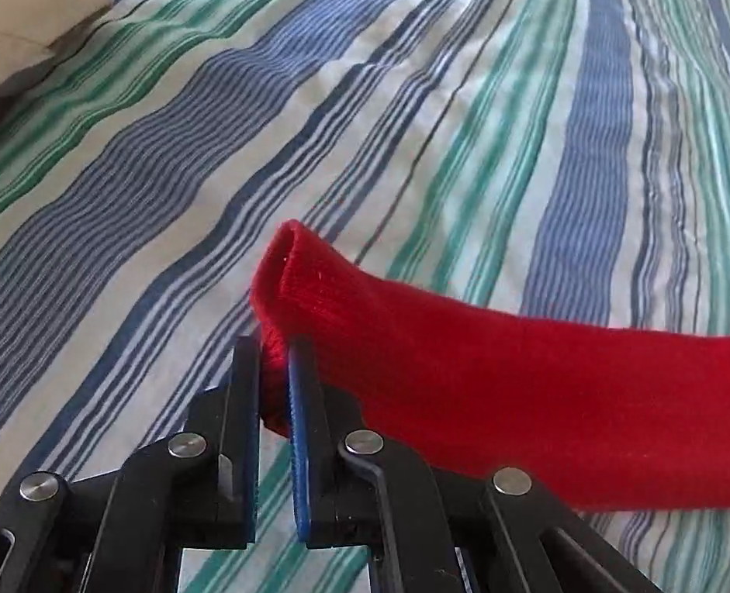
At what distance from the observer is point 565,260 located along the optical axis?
228 mm

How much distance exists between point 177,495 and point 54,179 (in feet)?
0.553

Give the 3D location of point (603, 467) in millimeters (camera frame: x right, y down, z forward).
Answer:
(86, 61, 148)

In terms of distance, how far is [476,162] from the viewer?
0.803ft

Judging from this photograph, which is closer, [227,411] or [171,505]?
[171,505]

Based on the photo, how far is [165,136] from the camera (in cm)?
19.5

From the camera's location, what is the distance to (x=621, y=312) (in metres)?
0.223

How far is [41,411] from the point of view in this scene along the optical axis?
0.445 feet

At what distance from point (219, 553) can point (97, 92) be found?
0.217 m

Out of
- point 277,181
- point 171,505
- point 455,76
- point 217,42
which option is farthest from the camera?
point 455,76

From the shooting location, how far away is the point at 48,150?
176mm

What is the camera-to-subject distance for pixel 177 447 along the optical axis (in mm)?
73

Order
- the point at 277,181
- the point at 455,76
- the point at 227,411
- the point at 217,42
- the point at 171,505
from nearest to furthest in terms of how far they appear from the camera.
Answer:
the point at 171,505, the point at 227,411, the point at 277,181, the point at 217,42, the point at 455,76

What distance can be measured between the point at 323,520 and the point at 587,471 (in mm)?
120

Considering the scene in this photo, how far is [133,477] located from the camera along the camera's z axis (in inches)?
2.53

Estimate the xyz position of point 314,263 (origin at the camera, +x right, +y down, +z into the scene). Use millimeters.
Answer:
(-15, -9, 139)

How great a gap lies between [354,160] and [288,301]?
0.108 metres

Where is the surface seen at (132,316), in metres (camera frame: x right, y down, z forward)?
(-0.082, 0.009, 0.158)

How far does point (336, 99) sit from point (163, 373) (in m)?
0.162

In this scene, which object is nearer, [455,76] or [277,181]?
[277,181]

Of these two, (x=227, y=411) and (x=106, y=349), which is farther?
(x=106, y=349)

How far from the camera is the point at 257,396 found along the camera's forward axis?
0.299ft

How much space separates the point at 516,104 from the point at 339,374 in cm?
21.9
